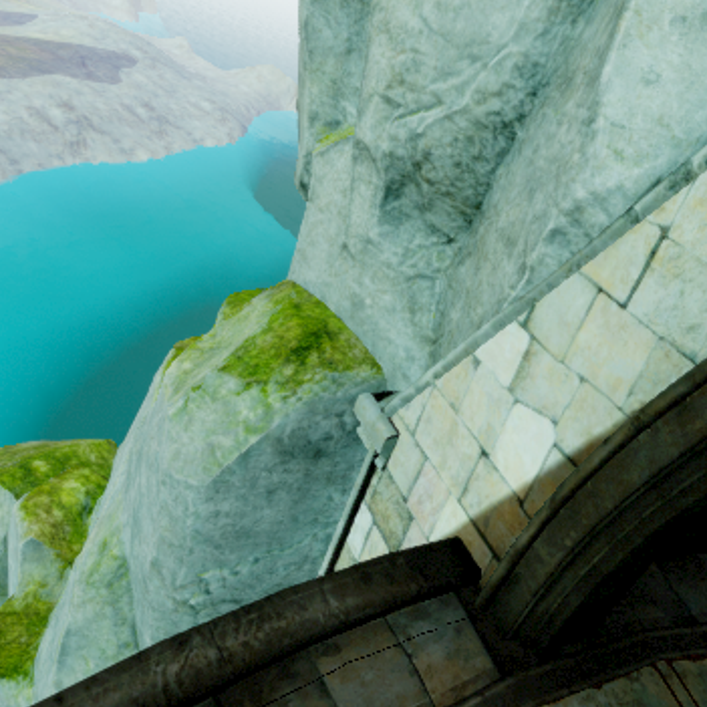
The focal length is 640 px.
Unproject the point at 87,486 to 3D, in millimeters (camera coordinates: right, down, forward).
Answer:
(-3240, 1554, 9122)

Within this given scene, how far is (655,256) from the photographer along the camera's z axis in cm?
273

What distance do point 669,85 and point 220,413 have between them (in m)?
4.08

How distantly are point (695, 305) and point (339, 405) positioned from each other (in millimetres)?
3401

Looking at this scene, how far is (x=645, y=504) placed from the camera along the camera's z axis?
291 centimetres

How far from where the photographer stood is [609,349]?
118 inches

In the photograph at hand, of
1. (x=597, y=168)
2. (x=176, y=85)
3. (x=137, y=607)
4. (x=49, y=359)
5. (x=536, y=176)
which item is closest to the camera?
(x=597, y=168)

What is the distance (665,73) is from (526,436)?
78.0 inches

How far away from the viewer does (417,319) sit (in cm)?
521

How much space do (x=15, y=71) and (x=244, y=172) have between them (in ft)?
58.0

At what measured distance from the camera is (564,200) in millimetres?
2971

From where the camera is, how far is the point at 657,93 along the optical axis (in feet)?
8.56

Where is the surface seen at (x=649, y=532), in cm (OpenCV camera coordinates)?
(136, 80, 295)

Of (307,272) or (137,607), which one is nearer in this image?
(307,272)

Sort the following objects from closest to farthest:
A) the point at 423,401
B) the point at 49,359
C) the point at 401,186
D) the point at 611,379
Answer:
the point at 611,379 → the point at 423,401 → the point at 401,186 → the point at 49,359

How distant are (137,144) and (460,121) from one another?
47138 mm

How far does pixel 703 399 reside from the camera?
2539 millimetres

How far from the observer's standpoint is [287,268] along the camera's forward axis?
153 feet

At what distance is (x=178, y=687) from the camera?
300 cm

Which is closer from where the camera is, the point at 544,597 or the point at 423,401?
the point at 544,597

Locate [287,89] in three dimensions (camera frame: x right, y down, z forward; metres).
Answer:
(-7.17, -28.96, 68.42)

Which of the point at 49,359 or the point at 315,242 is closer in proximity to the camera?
the point at 315,242

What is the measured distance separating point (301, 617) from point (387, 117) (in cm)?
313
